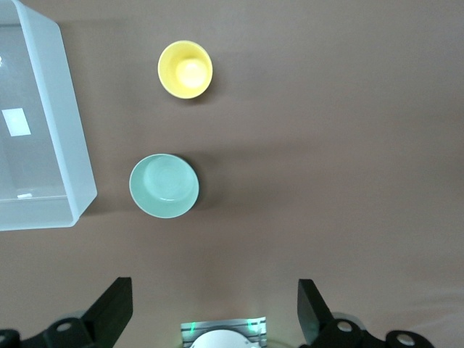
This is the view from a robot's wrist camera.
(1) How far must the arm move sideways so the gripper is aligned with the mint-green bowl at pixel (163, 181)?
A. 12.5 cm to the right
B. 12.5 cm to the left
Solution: B.
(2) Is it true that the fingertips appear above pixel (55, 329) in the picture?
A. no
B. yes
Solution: B.
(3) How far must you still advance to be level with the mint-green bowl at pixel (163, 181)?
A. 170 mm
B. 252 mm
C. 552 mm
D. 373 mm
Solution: D.
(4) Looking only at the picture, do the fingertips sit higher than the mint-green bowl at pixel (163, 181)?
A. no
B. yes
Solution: A.
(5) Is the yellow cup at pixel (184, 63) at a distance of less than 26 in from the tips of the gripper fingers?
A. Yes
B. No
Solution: A.
